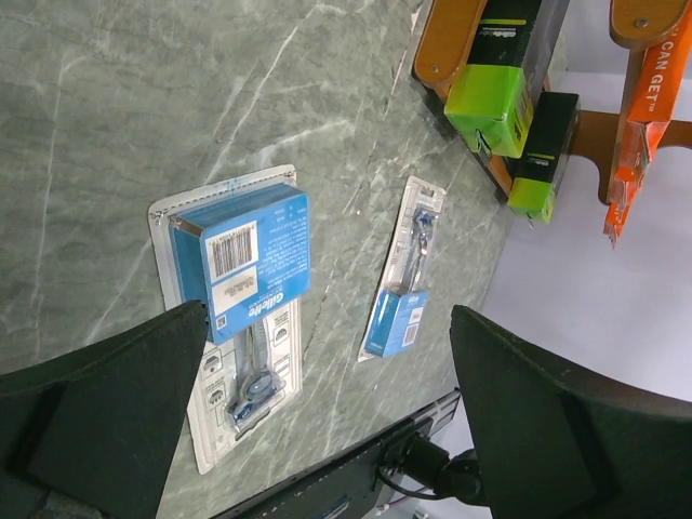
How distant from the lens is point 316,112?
276 mm

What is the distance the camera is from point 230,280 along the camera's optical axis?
0.746 ft

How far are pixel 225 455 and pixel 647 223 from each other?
2.735 ft

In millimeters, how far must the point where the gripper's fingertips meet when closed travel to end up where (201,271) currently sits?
91

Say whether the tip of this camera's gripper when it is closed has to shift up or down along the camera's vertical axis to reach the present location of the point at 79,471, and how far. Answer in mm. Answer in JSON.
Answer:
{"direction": "down", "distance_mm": 22}

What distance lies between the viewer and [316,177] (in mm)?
296

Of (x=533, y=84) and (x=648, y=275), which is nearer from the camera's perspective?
(x=533, y=84)

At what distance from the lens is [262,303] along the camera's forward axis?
0.255 meters

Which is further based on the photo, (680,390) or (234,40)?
(680,390)

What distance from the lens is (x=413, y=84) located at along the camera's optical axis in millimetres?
367

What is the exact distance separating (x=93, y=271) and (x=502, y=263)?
0.844 m

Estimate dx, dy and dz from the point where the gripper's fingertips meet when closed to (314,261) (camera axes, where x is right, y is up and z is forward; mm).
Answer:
(-17, 19, 175)

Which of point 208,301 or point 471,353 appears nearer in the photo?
point 471,353

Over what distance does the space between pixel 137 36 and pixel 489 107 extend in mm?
271

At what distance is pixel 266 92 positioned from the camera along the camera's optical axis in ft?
0.777

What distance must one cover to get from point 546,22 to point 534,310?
2.048 feet

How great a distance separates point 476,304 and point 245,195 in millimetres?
665

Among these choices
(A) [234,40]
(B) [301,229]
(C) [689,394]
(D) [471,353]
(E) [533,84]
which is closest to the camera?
(D) [471,353]

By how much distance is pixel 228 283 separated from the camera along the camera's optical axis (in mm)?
227

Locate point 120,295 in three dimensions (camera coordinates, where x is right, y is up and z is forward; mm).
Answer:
(-107, -16, 202)

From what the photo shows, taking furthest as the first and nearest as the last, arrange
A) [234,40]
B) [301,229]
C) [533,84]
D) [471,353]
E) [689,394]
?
[689,394], [533,84], [301,229], [234,40], [471,353]

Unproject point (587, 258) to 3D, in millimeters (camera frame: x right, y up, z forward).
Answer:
(477, 7, 825)

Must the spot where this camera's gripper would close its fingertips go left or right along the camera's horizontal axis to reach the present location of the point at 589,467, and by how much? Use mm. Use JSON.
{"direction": "right", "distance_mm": 44}

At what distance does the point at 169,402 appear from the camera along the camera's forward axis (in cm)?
11.8

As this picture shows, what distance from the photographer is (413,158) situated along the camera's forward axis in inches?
16.14

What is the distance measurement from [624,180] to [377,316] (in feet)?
0.942

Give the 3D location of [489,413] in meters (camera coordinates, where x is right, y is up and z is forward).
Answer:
(0.037, -0.039, 0.108)
